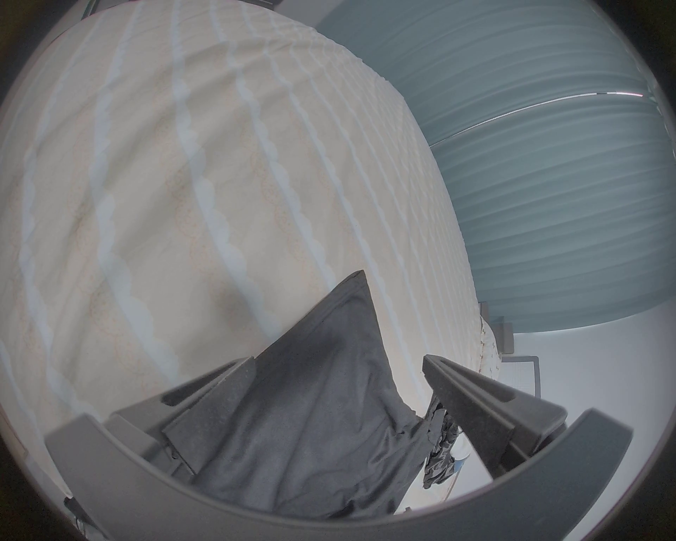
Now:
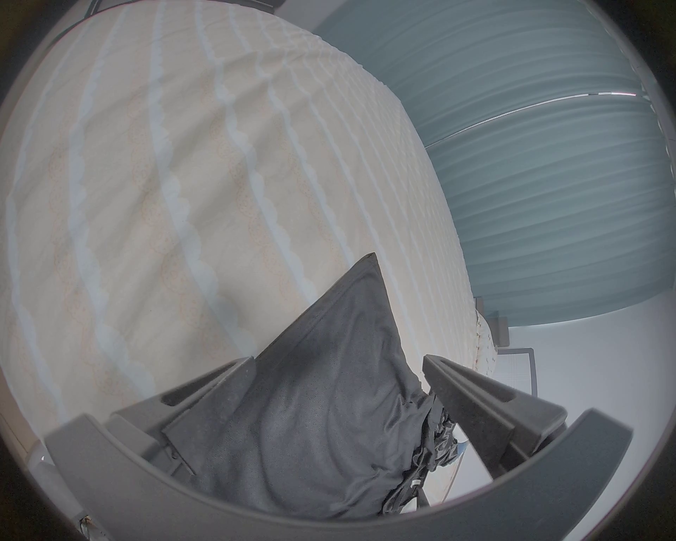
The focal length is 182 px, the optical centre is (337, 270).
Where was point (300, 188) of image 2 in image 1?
[264, 195]
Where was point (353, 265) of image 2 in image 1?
[334, 287]
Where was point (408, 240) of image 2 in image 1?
[408, 249]
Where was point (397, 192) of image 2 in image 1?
[396, 194]
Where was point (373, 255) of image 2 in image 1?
[361, 273]
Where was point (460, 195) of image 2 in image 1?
[466, 196]
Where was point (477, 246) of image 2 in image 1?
[482, 249]
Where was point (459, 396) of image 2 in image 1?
on the gripper
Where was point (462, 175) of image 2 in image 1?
[468, 175]
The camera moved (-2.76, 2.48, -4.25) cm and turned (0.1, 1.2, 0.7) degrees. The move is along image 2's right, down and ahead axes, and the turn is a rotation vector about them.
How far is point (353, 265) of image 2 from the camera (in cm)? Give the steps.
Same point in image 1: (334, 287)
Lens distortion: small
With the camera's turn undone = (334, 287) rotated by (-0.1, -1.2, -0.7) degrees = (330, 287)
Parallax in x = 330 - 353 = -23 px
Pixels from centre = 330 - 337 = -7 px
Depth = (focal length × move right - pixels from centre × move ahead) / parallax = (182 × (-2.76) - (-7) × (-4.25)) / (-23) = (-502.32 - 29.75) / (-23) = -532.07 / (-23) = 23.1 cm
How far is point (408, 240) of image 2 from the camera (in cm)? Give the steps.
Same point in image 1: (408, 249)
Lens distortion: small
With the camera's turn undone = (408, 249) rotated by (-0.1, -1.2, -0.7) degrees = (403, 249)
Parallax in y = 249 - 240 = 9 px, too small to triangulate
Depth ≈ 37.5 cm
